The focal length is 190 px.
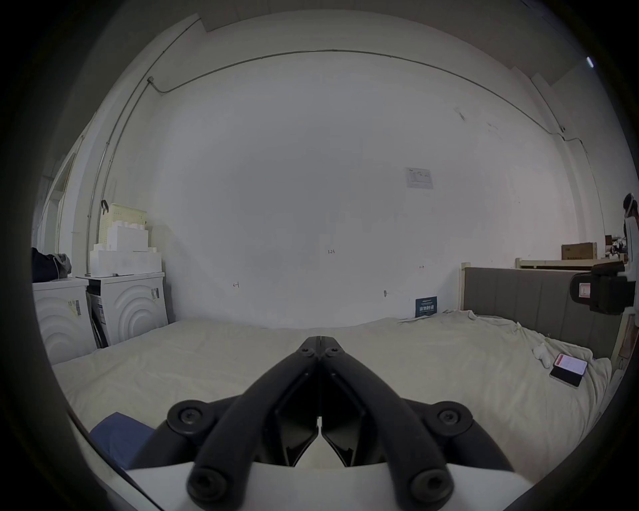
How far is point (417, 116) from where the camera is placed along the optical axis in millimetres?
1185

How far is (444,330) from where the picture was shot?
79.3 centimetres

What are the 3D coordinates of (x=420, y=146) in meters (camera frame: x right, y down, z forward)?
(0.783, -0.855, 1.180)

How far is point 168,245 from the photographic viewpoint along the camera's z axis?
47.59 inches

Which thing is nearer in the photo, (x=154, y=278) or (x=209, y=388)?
(x=209, y=388)

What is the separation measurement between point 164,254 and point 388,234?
1.725 meters

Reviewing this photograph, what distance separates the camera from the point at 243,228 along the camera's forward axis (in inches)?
47.00

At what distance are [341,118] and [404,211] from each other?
0.858 m

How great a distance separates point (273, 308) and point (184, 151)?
1550 millimetres

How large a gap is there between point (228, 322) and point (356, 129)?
1679mm

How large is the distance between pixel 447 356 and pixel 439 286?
72.5 cm

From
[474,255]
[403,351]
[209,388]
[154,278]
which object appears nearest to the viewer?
[209,388]

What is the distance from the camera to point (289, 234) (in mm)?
1187

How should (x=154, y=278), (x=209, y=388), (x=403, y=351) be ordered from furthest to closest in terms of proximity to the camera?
1. (x=154, y=278)
2. (x=403, y=351)
3. (x=209, y=388)

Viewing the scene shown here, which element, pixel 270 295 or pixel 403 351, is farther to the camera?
pixel 270 295

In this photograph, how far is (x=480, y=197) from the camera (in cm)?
116.4

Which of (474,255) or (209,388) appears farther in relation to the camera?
(474,255)

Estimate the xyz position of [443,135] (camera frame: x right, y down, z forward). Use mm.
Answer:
(1061, -1041, 1179)

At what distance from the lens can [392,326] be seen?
1001mm

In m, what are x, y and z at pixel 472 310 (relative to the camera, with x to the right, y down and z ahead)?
(0.973, 0.348, 0.916)

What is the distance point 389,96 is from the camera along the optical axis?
119.2 cm

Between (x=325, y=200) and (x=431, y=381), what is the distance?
1104 mm

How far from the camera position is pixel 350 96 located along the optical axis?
1.195 metres
